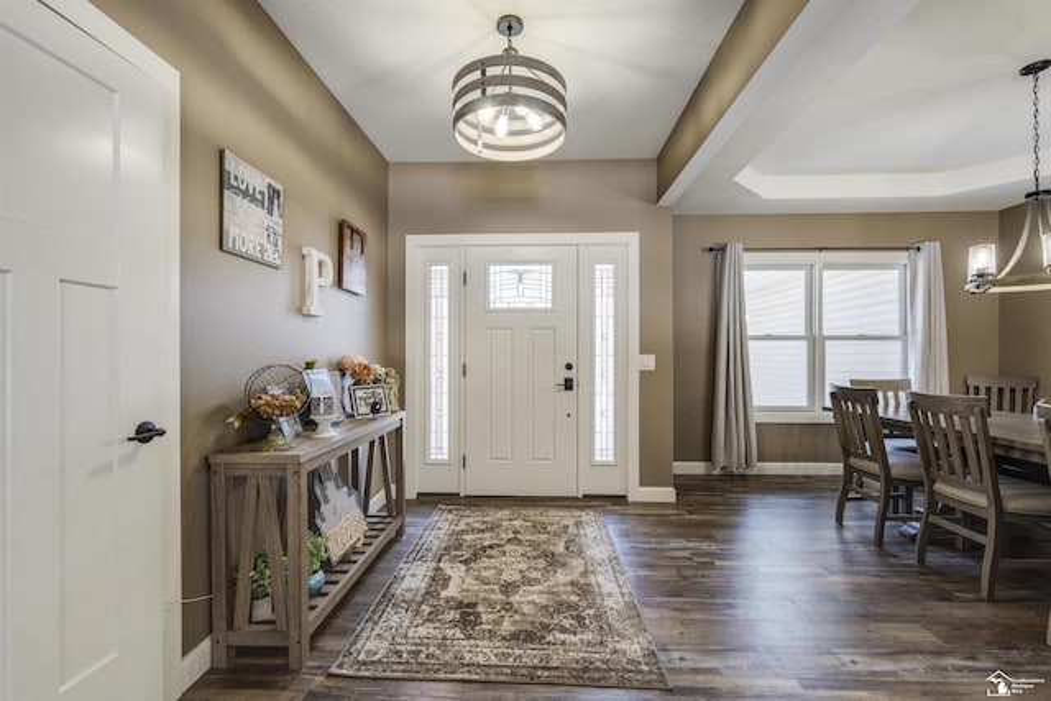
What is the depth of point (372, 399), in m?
2.928
